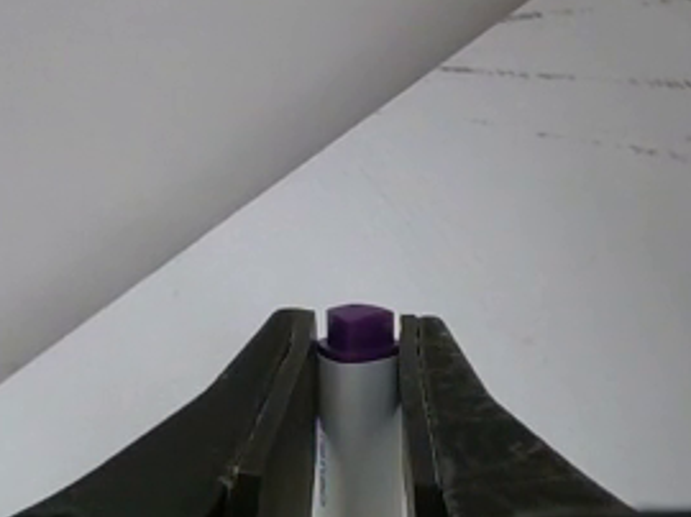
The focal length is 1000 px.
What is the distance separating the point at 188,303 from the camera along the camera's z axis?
38.9 centimetres

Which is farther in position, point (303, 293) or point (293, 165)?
point (293, 165)

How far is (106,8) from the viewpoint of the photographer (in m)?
0.35

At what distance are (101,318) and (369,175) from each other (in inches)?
4.72

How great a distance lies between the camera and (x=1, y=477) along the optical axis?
0.38 m

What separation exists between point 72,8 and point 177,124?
0.06m

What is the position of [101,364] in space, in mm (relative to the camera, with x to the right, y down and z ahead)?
(-93, 40, 388)

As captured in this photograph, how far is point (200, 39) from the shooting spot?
371 millimetres

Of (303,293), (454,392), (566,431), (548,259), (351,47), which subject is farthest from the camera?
(351,47)

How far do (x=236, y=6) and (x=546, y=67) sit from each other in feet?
0.40

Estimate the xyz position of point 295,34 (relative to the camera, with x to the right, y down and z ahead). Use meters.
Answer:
(-0.019, -0.087, 0.387)

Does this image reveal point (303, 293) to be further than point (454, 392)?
Yes

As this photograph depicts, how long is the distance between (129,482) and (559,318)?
25.7 centimetres

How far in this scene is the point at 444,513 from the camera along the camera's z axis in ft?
0.25

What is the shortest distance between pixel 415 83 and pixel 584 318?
146 mm

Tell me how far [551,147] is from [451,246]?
0.05 meters

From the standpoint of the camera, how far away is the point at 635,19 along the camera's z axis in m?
0.38

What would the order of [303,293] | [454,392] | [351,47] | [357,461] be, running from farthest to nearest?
[351,47] → [303,293] → [357,461] → [454,392]

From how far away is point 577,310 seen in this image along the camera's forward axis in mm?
327

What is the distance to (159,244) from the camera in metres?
0.41

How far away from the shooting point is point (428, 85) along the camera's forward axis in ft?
1.32

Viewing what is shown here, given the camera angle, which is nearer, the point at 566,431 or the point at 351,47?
the point at 566,431

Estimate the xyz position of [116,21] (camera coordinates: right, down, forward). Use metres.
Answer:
(-0.080, -0.083, 0.352)
